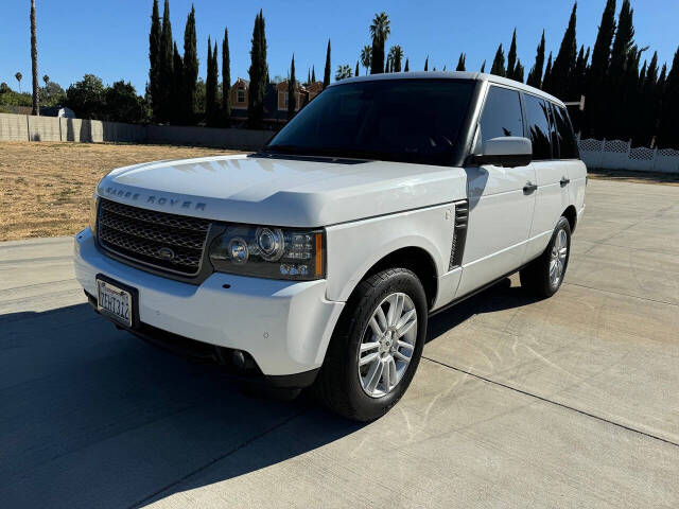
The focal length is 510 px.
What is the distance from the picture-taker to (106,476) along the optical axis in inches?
90.0

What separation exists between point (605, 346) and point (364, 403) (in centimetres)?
238

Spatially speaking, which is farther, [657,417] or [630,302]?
[630,302]

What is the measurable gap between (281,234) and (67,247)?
5.13 meters

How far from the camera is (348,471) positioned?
2406 millimetres

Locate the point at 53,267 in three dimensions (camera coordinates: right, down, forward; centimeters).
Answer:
(-301, 14, 540)

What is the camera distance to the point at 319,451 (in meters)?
2.55

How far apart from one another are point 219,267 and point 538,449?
1860mm

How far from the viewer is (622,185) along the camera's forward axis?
75.4 feet

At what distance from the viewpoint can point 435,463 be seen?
2.48m

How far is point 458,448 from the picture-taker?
2.62 m

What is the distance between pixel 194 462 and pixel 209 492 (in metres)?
0.23

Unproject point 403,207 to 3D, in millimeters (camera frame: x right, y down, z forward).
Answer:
(334, -246, 2668)

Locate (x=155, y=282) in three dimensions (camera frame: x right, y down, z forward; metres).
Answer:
(-0.87, 0.13, 2.44)

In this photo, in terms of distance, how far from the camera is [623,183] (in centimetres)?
2381

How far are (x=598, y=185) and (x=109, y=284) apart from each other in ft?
76.5

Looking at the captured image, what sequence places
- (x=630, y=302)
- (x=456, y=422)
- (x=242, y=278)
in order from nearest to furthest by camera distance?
(x=242, y=278)
(x=456, y=422)
(x=630, y=302)

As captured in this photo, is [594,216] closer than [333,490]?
No

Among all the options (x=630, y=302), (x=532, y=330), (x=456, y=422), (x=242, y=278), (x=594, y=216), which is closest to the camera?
(x=242, y=278)

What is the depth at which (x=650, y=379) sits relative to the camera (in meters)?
3.48

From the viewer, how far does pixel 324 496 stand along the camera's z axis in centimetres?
223

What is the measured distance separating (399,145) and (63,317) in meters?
2.93
